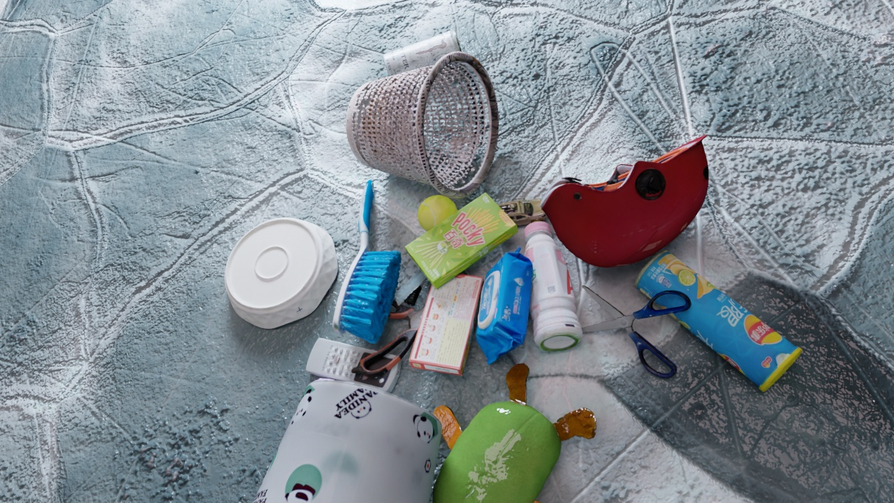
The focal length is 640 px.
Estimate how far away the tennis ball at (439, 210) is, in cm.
104.0
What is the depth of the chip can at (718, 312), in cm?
84.9
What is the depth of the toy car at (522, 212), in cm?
102.2
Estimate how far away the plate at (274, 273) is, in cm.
108.9
